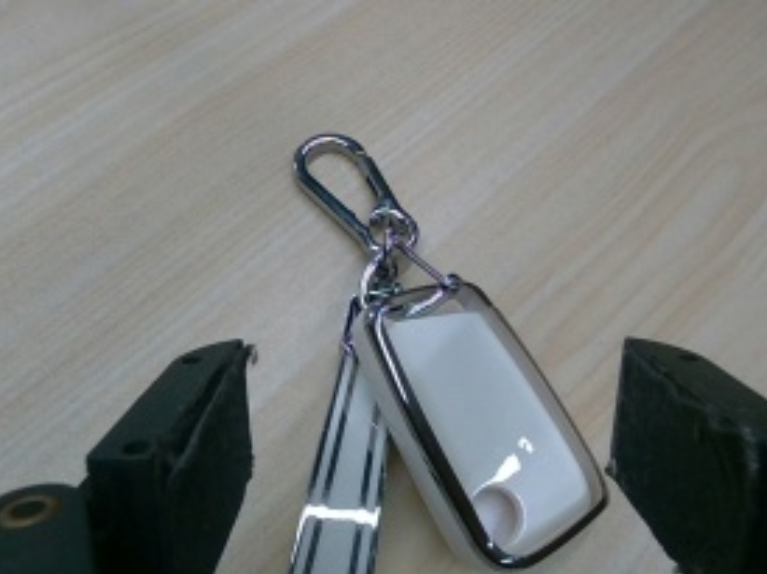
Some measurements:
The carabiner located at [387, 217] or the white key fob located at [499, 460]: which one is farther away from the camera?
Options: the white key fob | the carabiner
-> the carabiner
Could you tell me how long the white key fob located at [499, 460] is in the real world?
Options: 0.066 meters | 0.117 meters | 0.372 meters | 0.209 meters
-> 0.066 meters
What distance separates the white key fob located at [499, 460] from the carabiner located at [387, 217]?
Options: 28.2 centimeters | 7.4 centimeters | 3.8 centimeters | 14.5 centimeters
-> 7.4 centimeters
